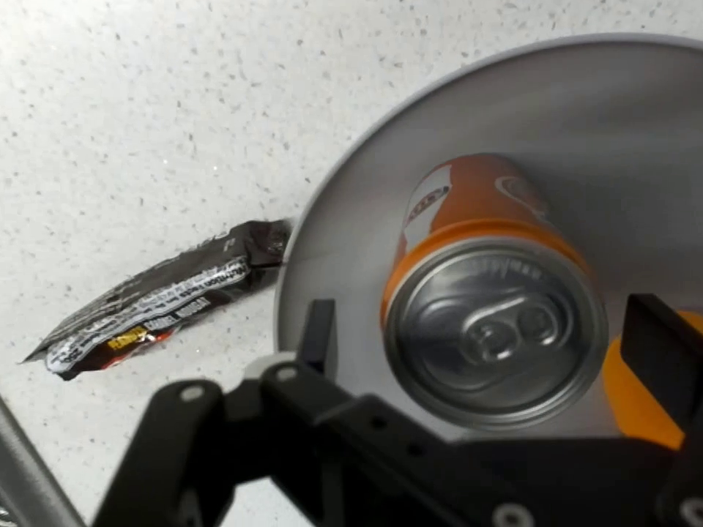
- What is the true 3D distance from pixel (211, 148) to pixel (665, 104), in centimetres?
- approximately 18.2 cm
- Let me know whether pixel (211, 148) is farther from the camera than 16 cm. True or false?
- true
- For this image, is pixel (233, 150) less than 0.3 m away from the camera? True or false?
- true
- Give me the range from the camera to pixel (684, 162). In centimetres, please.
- approximately 20.2 cm
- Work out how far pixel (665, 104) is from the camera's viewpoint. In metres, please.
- approximately 0.194 m
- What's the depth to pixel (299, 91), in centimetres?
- approximately 21.7 cm
